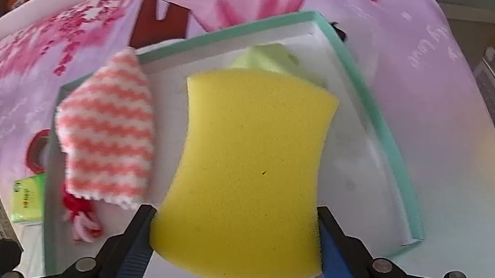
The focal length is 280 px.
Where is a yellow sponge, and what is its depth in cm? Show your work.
Location: (249, 174)
Edges: (176, 170), (317, 185)
Apparent size = sqrt((317 - 176)^2 + (185 - 170)^2) = 142 px
Physical size: about 6.0 cm
Depth = focal length * physical size / apparent size = 280 * 6.0 / 142 = 11.8 cm
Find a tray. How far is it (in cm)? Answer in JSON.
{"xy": [376, 111], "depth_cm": 19.5}
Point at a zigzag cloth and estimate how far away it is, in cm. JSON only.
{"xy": [108, 129], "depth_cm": 22.0}
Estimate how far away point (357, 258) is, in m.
0.08
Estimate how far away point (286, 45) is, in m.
0.27
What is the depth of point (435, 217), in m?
0.17
